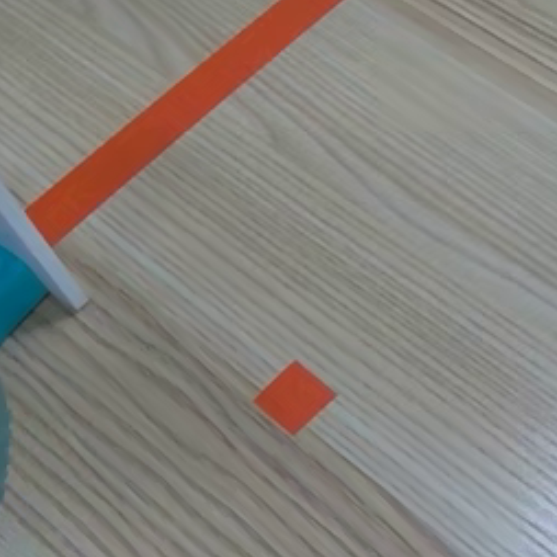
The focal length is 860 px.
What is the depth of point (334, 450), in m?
0.279
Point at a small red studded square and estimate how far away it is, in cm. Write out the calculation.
Position in the image: (292, 400)
Edge pixels: (273, 419), (315, 377)
Span in the image = sqrt((315 - 273)**2 + (419 - 377)**2) = 59 px
Real span ~ 2.0 cm
Depth = focal length * real span / span in the image = 860 * 2.0 / 59 = 29.2 cm
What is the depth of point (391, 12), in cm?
36.0
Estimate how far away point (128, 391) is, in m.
0.287
